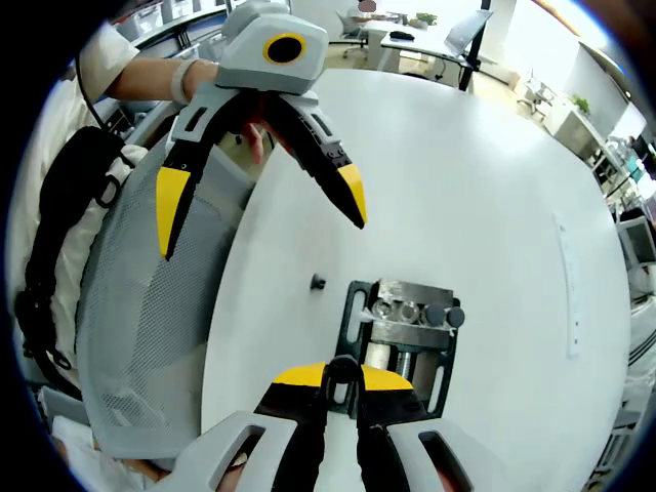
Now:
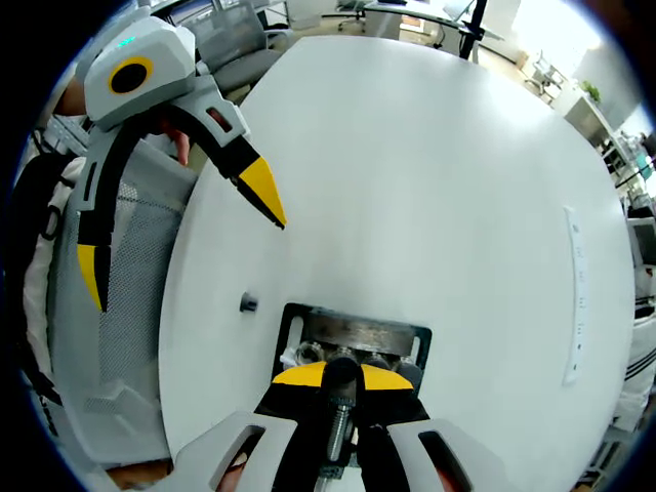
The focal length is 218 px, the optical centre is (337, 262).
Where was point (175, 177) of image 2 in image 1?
[235, 181]
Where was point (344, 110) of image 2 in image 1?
[376, 138]
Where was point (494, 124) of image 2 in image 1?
[489, 146]
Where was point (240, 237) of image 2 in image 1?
[305, 232]
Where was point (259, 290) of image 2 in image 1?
[326, 272]
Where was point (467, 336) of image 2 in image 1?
[485, 303]
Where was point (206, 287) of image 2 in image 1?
[274, 273]
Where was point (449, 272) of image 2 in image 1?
[465, 256]
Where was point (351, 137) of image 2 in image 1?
[384, 160]
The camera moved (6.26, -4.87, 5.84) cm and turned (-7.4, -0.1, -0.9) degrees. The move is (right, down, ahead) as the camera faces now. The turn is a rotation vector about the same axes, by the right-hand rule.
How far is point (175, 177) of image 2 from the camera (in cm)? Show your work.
Same point in image 1: (235, 181)
Lens distortion: too large to triangulate
Depth by eye: about 21.2 cm
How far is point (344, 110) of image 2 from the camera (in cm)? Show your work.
Same point in image 1: (376, 138)
Lens distortion: too large to triangulate
Depth by eye: about 24.9 cm
